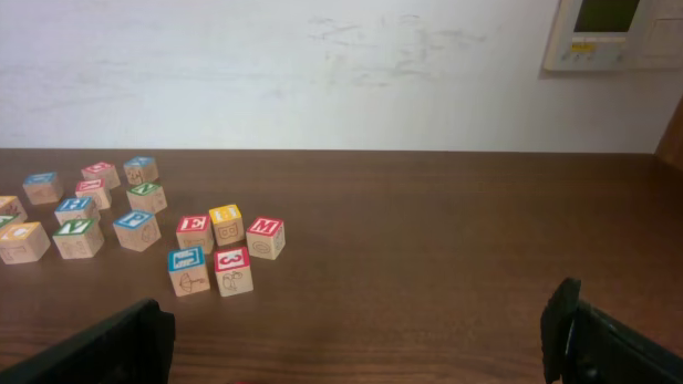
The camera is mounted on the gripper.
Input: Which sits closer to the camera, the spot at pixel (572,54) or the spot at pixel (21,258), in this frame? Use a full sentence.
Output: Between the spot at pixel (572,54) and the spot at pixel (21,258), the one that comes first in depth is the spot at pixel (21,258).
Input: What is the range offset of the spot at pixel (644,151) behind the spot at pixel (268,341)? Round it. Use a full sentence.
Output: The distance from the camera to the spot at pixel (644,151) exceeds that to the spot at pixel (268,341) by 35cm.
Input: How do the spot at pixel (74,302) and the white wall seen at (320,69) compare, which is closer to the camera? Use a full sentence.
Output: Of the spot at pixel (74,302) and the white wall seen at (320,69), the camera is closer to the spot at pixel (74,302).
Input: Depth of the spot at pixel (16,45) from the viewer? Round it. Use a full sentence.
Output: The camera sees the spot at pixel (16,45) at a depth of 54cm.
